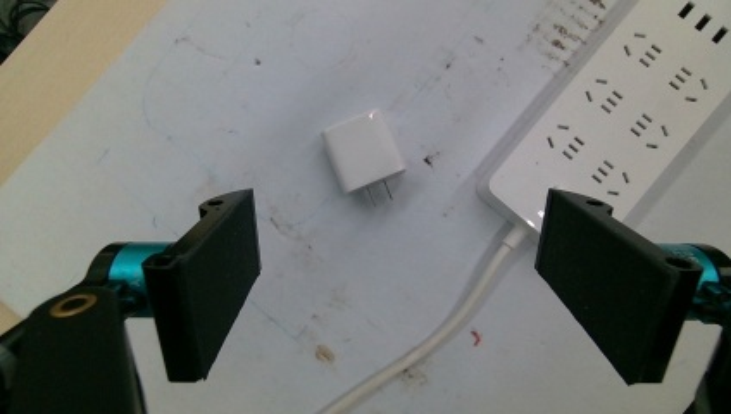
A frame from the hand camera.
depth of the spot at pixel <216, 109>: 29 cm.
lens-to-strip at <611, 114> distance: 25 cm.
camera-to-spot at pixel <645, 94> distance: 25 cm.
the spot at pixel <566, 175> range from camera: 25 cm.
